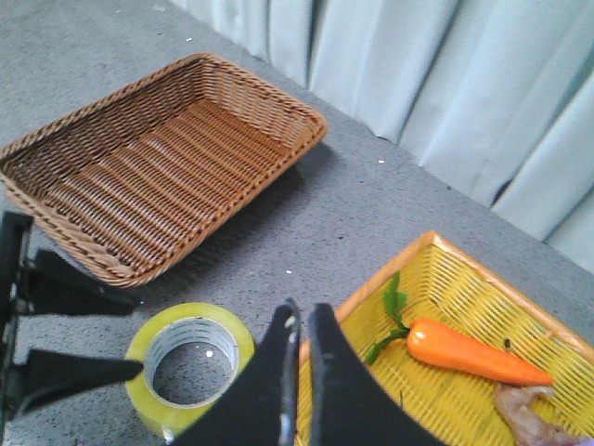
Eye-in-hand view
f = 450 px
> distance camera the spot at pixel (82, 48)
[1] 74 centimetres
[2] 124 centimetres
1
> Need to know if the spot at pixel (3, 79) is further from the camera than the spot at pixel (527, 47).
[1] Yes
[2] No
1
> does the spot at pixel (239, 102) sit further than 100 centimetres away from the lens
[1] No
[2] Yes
1
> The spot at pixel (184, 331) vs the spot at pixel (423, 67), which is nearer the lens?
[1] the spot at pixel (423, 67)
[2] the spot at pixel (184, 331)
2
